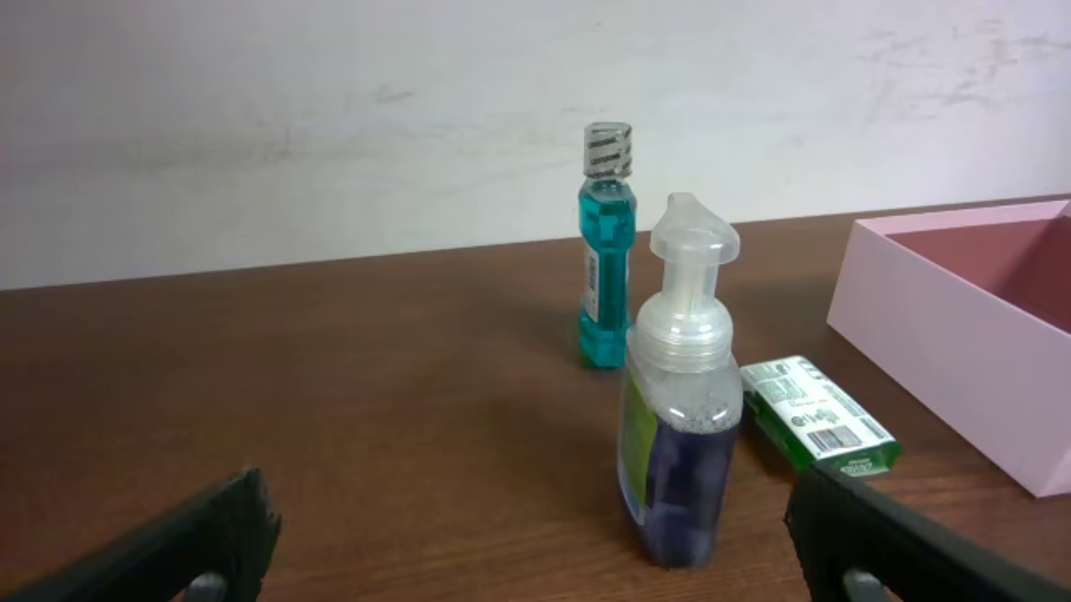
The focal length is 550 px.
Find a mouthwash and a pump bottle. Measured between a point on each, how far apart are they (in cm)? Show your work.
Mouthwash: pixel (604, 251), depth: about 36.7 cm
Pump bottle: pixel (678, 393), depth: about 23.1 cm
Difference across the image: about 7.5 cm
Depth difference = 36.7 - 23.1 = 13.6 cm
Distance = sqrt(difference across the image^2 + depth difference^2) = sqrt(7.5^2 + 13.6^2) = 15.5 cm
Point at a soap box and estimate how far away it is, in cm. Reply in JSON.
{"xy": [820, 415], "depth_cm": 32.5}
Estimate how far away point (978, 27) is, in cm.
59.1
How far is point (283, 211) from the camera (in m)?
0.583
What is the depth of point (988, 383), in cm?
32.0
